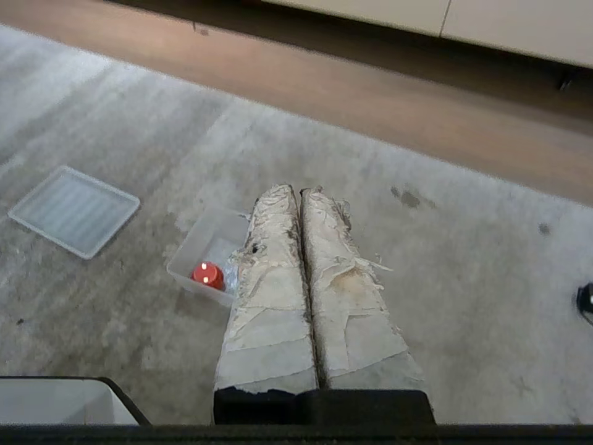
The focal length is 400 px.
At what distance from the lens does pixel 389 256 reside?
833 millimetres

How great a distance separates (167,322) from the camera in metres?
0.74

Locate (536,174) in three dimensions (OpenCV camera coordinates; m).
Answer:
(0.564, -0.113, 0.986)

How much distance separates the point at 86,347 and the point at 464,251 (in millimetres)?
770

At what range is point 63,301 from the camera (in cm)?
75.6

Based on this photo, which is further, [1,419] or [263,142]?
[263,142]

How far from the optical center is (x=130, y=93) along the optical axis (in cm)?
116.6

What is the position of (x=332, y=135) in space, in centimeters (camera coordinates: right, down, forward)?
(9.0, -22.9, 105.5)

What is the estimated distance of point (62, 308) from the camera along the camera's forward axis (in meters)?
0.75

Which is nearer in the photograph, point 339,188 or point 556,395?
point 556,395

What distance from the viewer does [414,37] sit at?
4.395ft

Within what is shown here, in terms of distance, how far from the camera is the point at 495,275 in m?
0.81

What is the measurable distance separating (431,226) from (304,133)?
404mm

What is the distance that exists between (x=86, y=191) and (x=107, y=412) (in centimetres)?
65.3

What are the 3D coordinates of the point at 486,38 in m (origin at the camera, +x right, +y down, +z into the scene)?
(0.504, -0.493, 1.104)

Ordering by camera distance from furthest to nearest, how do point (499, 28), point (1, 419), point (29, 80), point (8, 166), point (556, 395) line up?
point (29, 80)
point (499, 28)
point (8, 166)
point (556, 395)
point (1, 419)

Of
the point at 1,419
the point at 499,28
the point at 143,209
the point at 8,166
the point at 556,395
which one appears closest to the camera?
the point at 1,419

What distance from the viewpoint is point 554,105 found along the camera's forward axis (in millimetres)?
1135

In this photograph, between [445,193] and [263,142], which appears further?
[263,142]

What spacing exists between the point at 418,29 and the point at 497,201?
56.0 centimetres

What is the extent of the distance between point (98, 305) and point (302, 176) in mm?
535

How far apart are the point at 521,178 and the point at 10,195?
4.061ft

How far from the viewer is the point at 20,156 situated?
1000 mm
